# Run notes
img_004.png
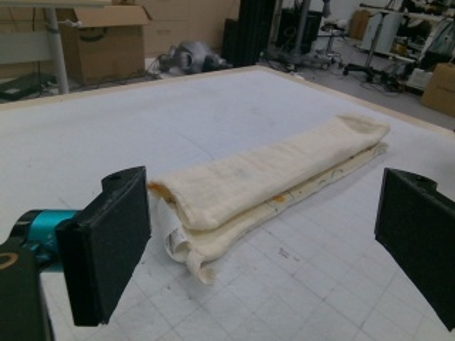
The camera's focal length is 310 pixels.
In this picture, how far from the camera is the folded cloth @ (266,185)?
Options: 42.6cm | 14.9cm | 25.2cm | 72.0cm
25.2cm
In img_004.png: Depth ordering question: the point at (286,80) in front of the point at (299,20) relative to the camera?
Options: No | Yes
Yes
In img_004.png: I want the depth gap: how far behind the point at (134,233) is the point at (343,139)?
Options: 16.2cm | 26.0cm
26.0cm
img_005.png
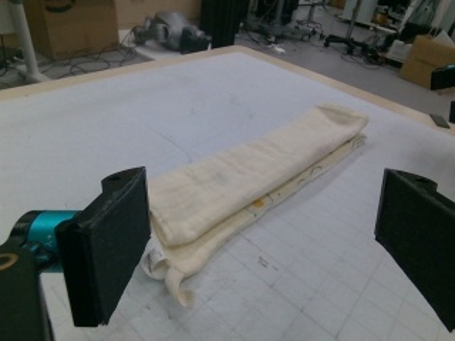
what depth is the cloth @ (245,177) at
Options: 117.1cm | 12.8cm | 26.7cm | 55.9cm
26.7cm
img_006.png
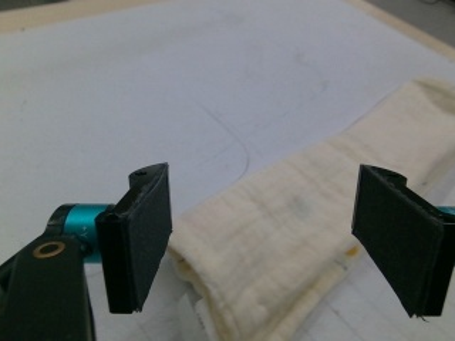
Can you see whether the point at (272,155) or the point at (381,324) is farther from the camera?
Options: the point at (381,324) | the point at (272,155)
the point at (272,155)
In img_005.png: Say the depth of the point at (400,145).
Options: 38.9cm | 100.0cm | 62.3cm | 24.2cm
38.9cm
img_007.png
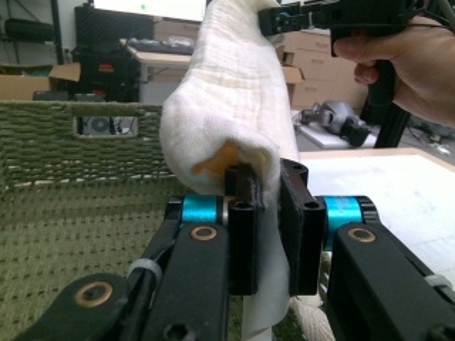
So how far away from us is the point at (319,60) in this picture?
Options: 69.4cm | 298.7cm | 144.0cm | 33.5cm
298.7cm
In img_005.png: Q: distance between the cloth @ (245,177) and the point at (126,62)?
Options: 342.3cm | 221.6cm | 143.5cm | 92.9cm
221.6cm
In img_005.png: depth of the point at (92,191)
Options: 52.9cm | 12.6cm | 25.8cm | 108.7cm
25.8cm
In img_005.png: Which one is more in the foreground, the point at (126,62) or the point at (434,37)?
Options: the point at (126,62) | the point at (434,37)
the point at (126,62)
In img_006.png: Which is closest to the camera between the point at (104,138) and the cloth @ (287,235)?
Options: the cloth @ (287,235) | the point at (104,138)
the cloth @ (287,235)
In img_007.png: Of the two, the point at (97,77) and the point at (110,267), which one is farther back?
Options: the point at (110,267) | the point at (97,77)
the point at (97,77)
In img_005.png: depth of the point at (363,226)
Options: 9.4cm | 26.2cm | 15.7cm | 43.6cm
26.2cm
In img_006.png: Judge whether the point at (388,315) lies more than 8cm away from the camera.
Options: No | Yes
Yes
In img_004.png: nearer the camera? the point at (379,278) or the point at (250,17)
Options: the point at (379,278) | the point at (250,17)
the point at (379,278)
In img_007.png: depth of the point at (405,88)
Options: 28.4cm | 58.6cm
28.4cm
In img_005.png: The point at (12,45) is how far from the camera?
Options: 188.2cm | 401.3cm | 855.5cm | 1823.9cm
188.2cm
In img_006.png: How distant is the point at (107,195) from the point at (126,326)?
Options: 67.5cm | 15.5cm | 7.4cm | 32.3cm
7.4cm
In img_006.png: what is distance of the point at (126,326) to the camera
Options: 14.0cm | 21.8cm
14.0cm
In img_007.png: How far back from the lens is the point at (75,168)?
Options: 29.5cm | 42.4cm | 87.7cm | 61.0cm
42.4cm
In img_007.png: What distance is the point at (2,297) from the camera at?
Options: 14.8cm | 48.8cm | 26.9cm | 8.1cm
26.9cm
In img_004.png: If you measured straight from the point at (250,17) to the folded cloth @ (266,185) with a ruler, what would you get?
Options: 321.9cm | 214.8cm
214.8cm
